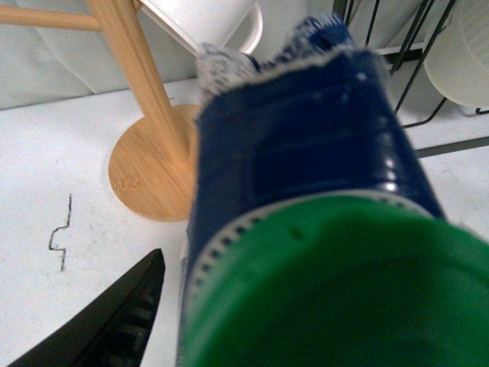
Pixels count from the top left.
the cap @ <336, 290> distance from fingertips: 2.8 centimeters
